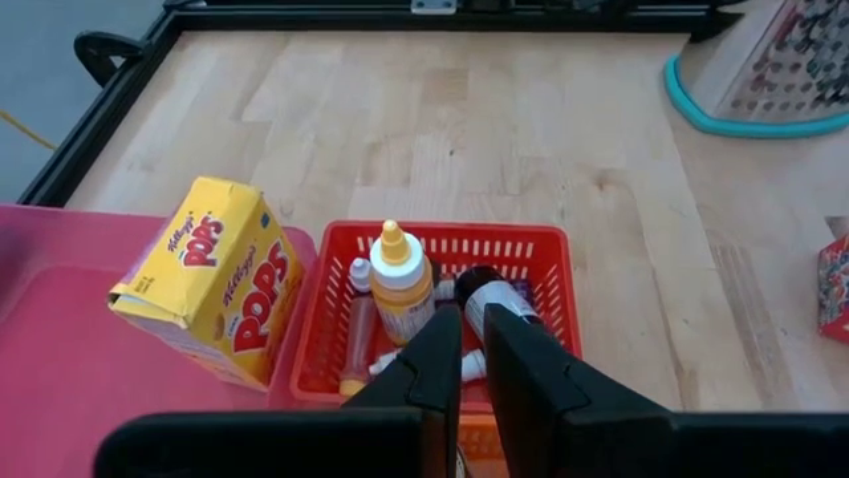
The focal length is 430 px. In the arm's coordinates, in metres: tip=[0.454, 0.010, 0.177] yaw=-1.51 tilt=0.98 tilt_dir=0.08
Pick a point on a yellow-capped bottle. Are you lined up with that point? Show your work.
Yellow-capped bottle: pixel (402, 272)
Where the gripper would land, going straight down: (455, 454)
Offset right in the image ≈ -0.025 m
Offset up in the image ≈ 0.063 m
Image right, in the arm's axes = (cos(yaw), sin(yaw)) = (cos(-1.51), sin(-1.51)) = (0.061, -0.998)
Image up, in the arm's axes = (-sin(yaw), cos(yaw)) = (0.998, 0.061)
Move = offset right × image right + offset up × image up = -0.025 × (0.061, -0.998) + 0.063 × (0.998, 0.061) = (0.061, 0.029) m
New position = tip + move = (0.454, 0.010) + (0.061, 0.029) = (0.515, 0.039) m
Distance to move = √(0.061² + 0.029²) = 0.068 m
Lined up (within 0.02 m)? 0.068 ≥ 0.02, so no
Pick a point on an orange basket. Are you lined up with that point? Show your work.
Orange basket: pixel (523, 250)
Where the gripper would land, going straight down: (455, 454)
Offset right in the image ≈ 0.047 m
Offset up in the image ≈ 0.113 m
Image right, in the arm's axes = (cos(yaw), sin(yaw)) = (cos(-1.51), sin(-1.51)) = (0.061, -0.998)
Image up, in the arm's axes = (-sin(yaw), cos(yaw)) = (0.998, 0.061)
Move = offset right × image right + offset up × image up = 0.047 × (0.061, -0.998) + 0.113 × (0.998, 0.061) = (0.116, -0.040) m
New position = tip + move = (0.454, 0.010) + (0.116, -0.040) = (0.570, -0.030) m
Distance to move = √(0.116² + (-0.040)²) = 0.123 m
Lined up (within 0.02 m)? 0.123 ≥ 0.02, so no
